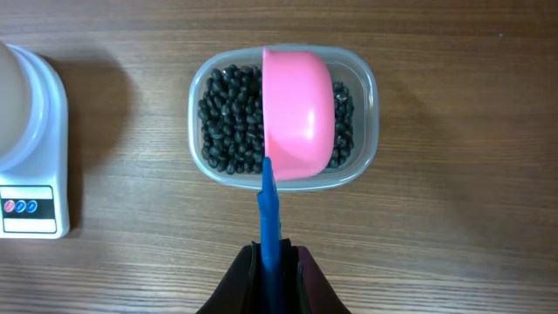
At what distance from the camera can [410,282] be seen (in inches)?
11.54

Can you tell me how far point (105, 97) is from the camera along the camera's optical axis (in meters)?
0.33

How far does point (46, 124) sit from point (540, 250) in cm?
53.3

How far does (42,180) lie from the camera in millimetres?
311

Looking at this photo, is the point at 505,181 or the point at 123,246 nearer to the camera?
the point at 505,181

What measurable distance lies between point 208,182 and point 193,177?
0.063ft

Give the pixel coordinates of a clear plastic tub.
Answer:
[370,104]

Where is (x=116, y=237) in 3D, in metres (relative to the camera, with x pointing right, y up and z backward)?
(-0.185, -0.094, -0.326)

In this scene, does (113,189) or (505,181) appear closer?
(505,181)

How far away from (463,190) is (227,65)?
0.874 feet

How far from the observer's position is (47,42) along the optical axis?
34.0 centimetres

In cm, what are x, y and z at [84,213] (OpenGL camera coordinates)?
(-22.6, -6.7, -33.1)

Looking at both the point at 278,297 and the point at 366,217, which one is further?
the point at 366,217

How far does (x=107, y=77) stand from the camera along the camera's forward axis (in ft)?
1.09

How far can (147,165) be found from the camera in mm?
325

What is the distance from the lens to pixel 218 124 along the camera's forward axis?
0.25m

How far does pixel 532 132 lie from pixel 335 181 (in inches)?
8.80

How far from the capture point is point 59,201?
31.3cm
